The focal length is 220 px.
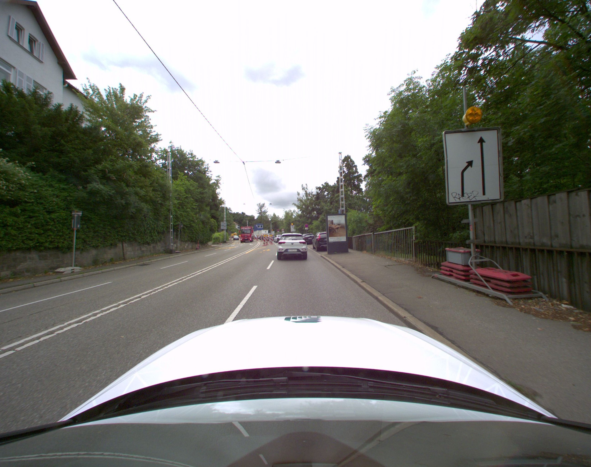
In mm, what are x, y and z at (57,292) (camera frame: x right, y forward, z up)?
(-7679, 7014, -1902)

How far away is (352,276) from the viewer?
7.13 metres

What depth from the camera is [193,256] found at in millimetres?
18445

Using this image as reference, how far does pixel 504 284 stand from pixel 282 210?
2585 inches

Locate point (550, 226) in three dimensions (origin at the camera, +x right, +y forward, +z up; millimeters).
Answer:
(4511, 3984, 102)

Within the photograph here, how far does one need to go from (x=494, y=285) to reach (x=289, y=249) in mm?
8991

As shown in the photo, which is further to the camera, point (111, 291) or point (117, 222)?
point (117, 222)

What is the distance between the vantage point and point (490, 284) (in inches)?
175

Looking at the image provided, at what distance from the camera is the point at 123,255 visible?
1475 cm

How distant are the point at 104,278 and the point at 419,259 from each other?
1273cm

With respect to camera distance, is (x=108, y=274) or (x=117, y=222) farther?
(x=117, y=222)

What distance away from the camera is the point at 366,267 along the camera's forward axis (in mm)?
8617

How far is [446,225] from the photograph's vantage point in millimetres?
7489

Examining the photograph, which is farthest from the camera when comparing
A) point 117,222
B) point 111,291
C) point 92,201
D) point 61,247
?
point 117,222

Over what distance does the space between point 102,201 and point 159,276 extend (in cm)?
725

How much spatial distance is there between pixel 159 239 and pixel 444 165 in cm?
2113

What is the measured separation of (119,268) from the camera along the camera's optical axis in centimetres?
1241

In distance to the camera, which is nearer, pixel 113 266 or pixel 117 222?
pixel 113 266

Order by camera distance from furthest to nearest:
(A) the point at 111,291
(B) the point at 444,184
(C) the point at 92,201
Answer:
(C) the point at 92,201
(A) the point at 111,291
(B) the point at 444,184

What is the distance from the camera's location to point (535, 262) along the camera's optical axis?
4.21 m

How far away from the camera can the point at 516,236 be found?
4.58 meters

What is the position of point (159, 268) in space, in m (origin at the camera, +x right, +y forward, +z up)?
(-7.22, 11.40, -1.85)

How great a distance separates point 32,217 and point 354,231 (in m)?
23.0
